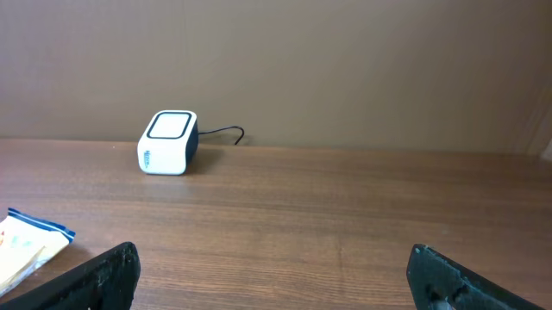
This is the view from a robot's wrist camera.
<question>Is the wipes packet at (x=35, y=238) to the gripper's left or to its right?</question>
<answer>left</answer>
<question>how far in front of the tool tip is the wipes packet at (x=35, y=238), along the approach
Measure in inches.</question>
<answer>~6.8 in</answer>
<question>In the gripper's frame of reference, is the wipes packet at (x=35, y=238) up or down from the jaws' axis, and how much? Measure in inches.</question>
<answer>5.7 in down</answer>
